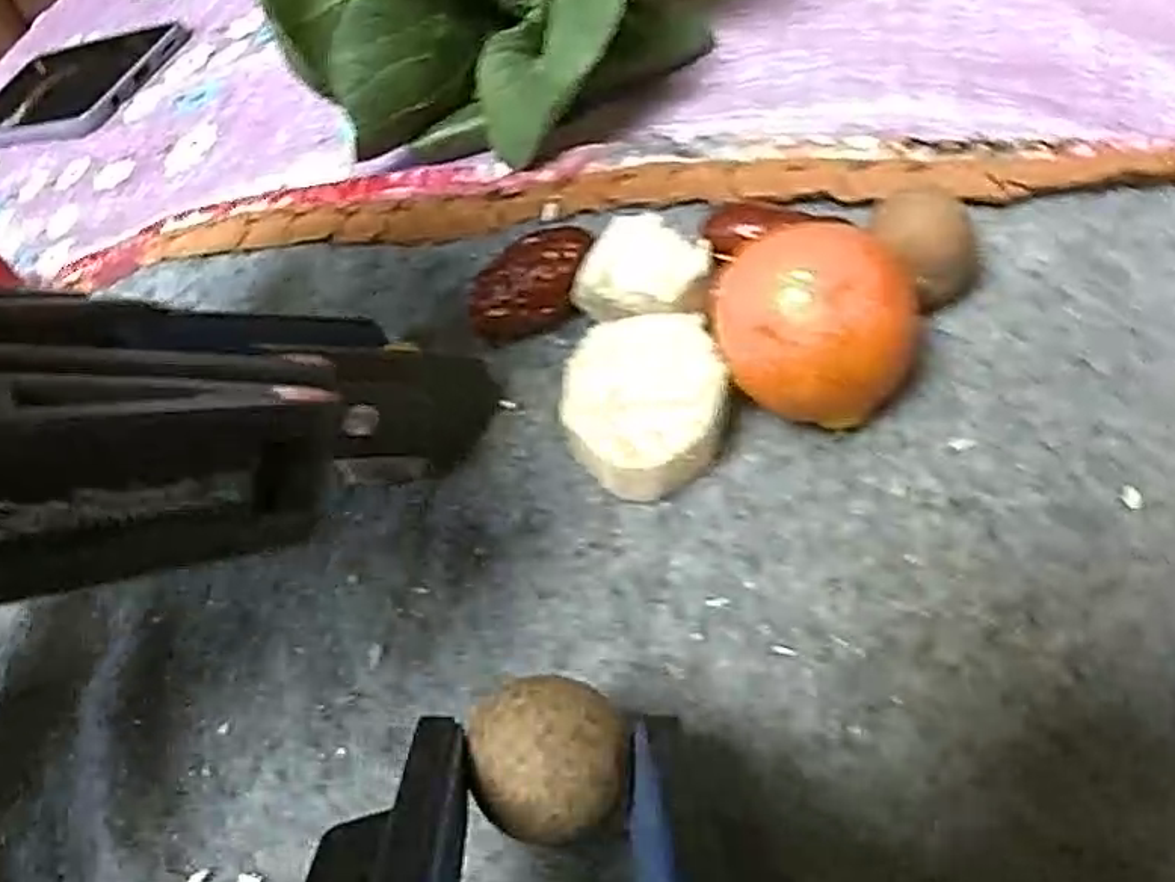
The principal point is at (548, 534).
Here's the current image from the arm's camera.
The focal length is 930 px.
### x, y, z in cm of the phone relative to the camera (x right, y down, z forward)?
(-23.5, -21.2, 38.3)

